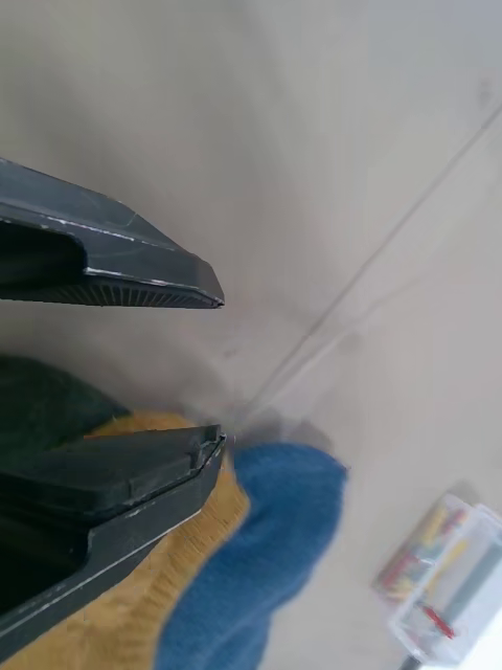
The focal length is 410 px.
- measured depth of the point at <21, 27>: 8.0 centimeters.
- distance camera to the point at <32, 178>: 5.4 centimeters.
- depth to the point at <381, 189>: 15.3 centimeters.
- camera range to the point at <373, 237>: 16.1 centimeters.
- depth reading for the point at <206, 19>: 9.9 centimeters.
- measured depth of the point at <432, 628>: 33.8 centimeters.
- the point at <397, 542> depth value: 29.1 centimeters.
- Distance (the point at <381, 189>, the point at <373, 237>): 1.8 centimeters.
